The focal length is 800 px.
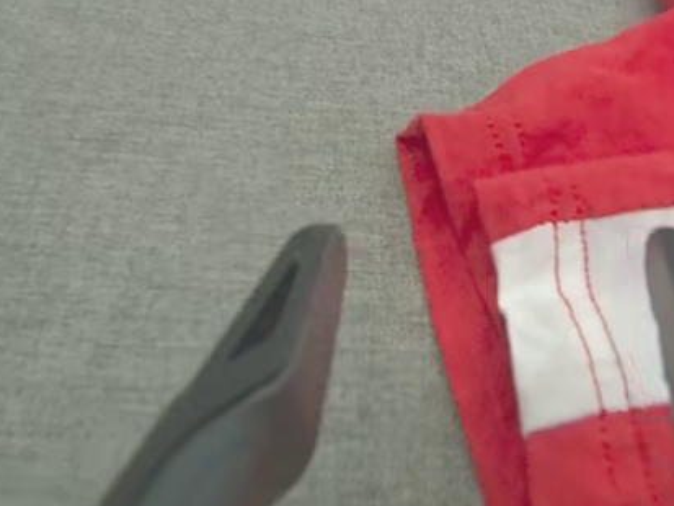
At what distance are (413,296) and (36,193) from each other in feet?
0.257

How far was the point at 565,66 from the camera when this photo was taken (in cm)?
16.7

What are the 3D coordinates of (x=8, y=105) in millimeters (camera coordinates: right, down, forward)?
(-70, -33, 192)

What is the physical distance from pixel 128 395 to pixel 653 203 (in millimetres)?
98

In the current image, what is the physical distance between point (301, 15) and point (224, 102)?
41 mm

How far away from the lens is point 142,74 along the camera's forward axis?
200 millimetres

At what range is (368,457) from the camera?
13.8cm

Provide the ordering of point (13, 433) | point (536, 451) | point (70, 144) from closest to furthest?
point (536, 451), point (13, 433), point (70, 144)

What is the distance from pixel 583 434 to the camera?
12.1 cm

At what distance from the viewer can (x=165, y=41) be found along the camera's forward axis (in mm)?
208

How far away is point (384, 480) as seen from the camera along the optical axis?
136 mm

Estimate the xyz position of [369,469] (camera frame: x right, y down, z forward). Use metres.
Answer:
(0.006, 0.036, 0.137)

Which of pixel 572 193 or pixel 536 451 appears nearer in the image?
pixel 536 451

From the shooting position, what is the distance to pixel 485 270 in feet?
0.497

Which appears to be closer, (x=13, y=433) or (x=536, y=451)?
(x=536, y=451)

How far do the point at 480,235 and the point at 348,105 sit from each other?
57 millimetres

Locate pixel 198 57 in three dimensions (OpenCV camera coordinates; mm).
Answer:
(-33, -48, 204)

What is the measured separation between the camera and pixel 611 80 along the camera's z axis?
16.1 cm

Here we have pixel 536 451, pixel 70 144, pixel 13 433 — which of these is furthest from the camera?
pixel 70 144

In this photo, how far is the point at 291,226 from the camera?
16.9 cm

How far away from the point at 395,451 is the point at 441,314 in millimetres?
28

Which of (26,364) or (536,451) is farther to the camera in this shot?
(26,364)
